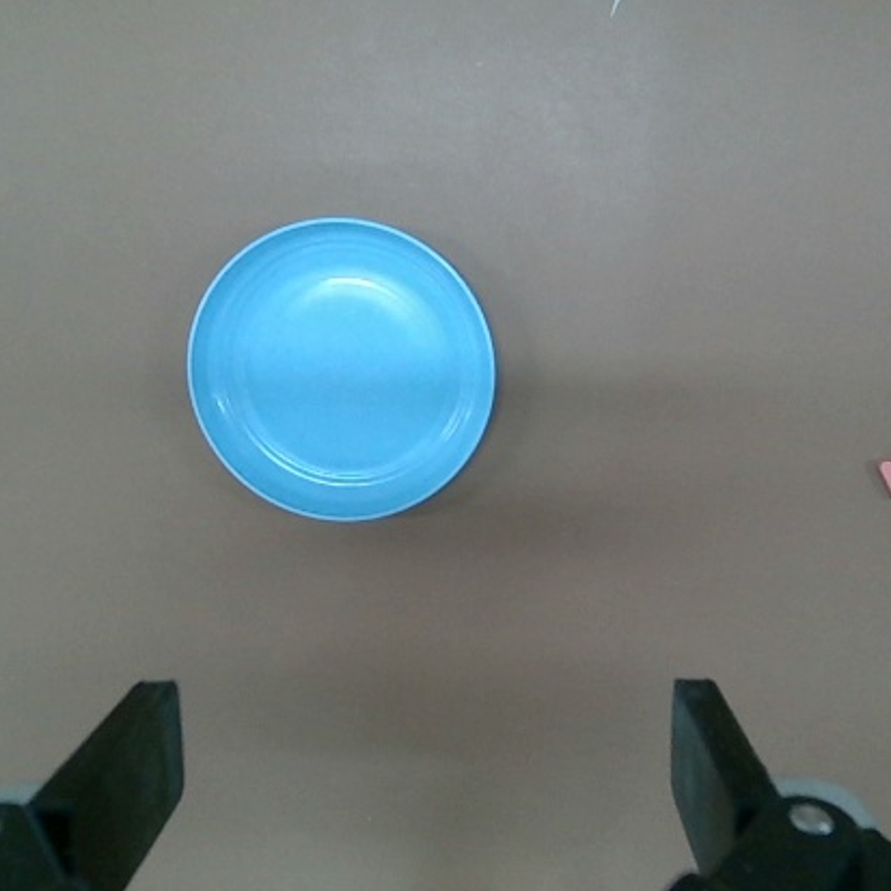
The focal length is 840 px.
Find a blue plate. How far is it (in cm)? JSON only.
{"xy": [341, 346], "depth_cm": 54.9}
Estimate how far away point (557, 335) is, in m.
0.556
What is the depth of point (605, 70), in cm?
52.3
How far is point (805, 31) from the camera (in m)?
0.518
